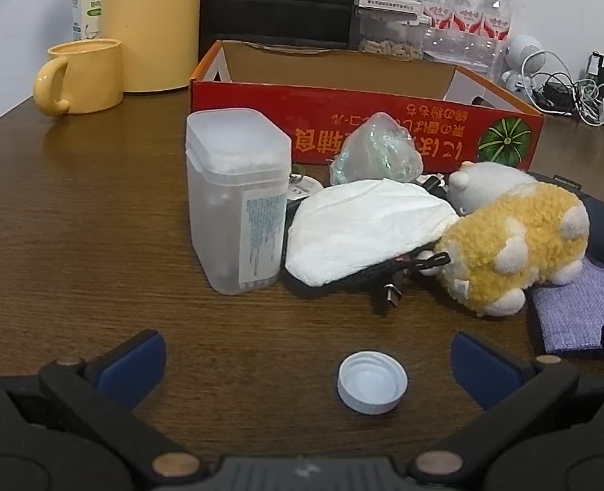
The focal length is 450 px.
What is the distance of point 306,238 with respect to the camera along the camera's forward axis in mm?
245

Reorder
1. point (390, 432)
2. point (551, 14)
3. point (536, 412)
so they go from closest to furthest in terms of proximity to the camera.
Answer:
point (536, 412), point (390, 432), point (551, 14)

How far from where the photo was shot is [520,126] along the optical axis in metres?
0.373

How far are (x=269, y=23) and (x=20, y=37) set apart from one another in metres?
0.519

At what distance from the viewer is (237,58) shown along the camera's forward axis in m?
0.531

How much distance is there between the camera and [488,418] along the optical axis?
2.83 inches

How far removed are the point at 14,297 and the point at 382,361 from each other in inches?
7.82

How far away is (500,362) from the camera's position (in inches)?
4.24

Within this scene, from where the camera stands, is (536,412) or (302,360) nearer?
(536,412)

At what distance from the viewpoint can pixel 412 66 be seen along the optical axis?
55.2 cm

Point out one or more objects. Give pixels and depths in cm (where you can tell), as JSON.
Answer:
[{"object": "table", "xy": [13, 207], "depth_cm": 28.9}, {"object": "red box", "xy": [410, 123]}, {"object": "white cap", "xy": [372, 382], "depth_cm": 18.6}]

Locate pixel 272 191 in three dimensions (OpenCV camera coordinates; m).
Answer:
(-0.014, -0.025, 0.209)

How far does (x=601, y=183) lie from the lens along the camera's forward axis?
0.445 meters

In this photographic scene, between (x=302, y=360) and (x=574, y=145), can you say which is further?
(x=574, y=145)

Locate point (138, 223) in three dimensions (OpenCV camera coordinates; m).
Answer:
(-0.109, -0.014, 0.286)

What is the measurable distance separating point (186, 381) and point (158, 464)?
5.21 inches

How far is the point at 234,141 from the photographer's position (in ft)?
0.681
